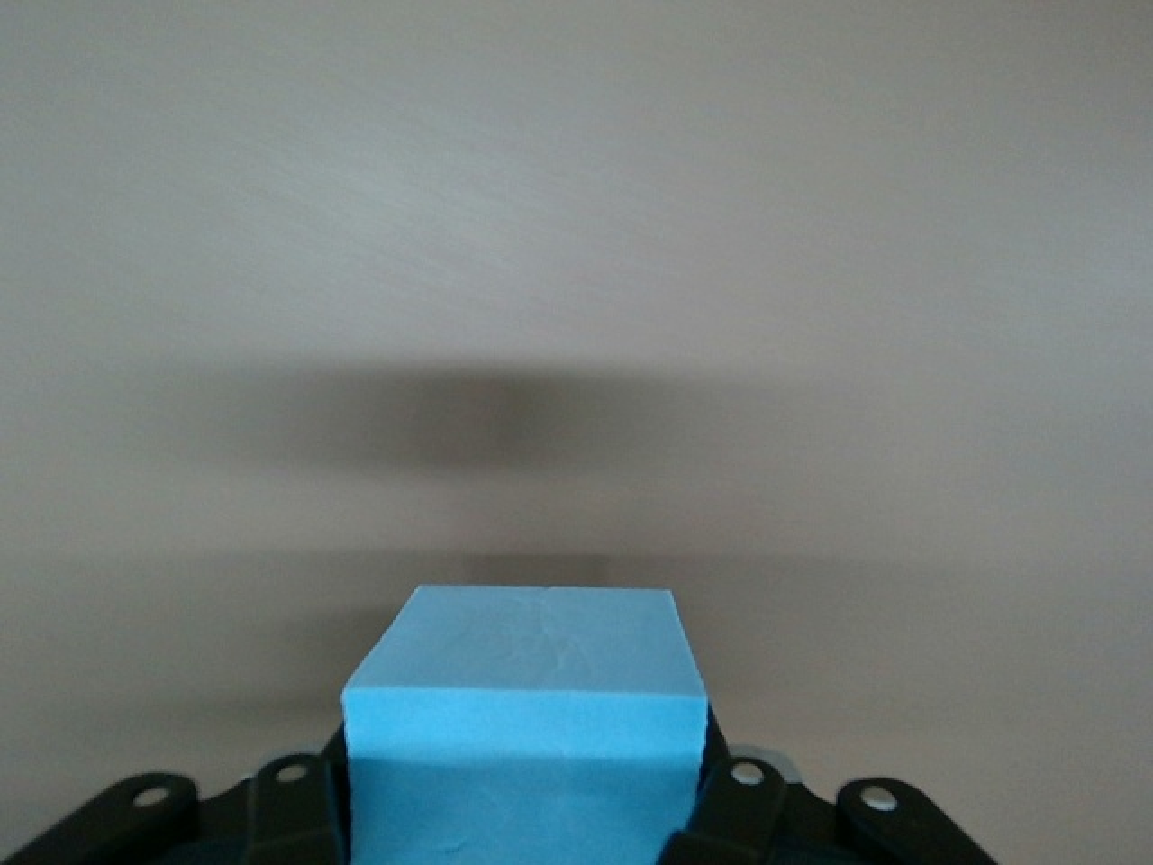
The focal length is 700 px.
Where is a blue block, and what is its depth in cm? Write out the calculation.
Location: (526, 721)
Endpoints: (346, 725), (705, 725)
Apparent span = 705 - 346 = 359 px
Real span ≈ 5.7 cm
Depth = focal length · real span / apparent span = 700 · 5.7 / 359 = 11.1 cm
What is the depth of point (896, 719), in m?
0.234
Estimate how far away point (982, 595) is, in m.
0.228
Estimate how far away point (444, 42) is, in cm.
17.0
